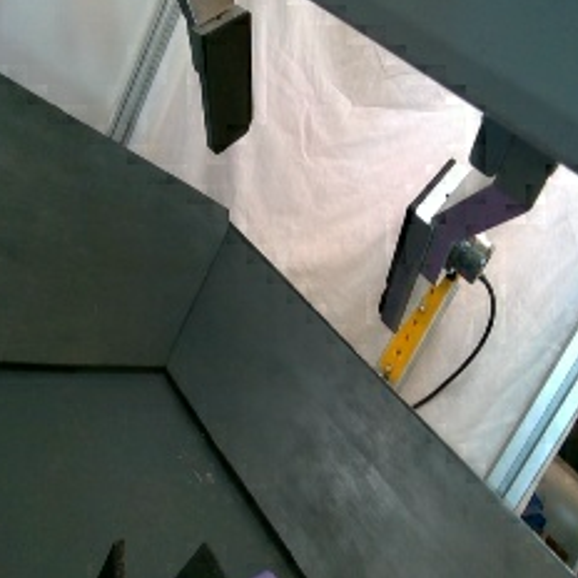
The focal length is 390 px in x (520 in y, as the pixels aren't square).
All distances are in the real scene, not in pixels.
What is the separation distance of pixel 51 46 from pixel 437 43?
37.66 inches

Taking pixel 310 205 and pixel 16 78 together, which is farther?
pixel 16 78

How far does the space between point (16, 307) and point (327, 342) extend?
35.6 centimetres

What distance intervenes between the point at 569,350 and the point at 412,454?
0.220m

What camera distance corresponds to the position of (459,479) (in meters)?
0.443

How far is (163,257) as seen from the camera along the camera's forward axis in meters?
0.514

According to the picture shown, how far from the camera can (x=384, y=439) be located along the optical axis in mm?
463

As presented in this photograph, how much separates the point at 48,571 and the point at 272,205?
0.555m

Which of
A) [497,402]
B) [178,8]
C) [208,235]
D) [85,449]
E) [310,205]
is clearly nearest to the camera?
[85,449]

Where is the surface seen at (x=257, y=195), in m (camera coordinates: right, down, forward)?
(-0.059, -0.133, 0.742)

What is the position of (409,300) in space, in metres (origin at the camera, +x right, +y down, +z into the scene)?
(0.038, 0.003, 0.125)

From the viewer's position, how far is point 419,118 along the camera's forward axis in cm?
63.6

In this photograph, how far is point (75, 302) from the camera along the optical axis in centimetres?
40.2

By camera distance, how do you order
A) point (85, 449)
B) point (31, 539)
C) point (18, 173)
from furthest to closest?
1. point (18, 173)
2. point (85, 449)
3. point (31, 539)

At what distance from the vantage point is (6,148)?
0.357 meters

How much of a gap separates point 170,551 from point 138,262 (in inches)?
10.27

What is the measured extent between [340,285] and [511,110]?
564 mm

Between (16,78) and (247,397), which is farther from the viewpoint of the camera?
(16,78)

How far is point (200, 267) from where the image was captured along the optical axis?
575mm

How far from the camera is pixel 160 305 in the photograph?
50.4 cm

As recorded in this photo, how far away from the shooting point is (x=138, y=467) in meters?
0.363

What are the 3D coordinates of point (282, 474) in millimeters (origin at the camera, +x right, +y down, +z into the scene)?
(-7, 155, 434)

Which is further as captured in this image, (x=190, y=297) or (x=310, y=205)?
(x=310, y=205)
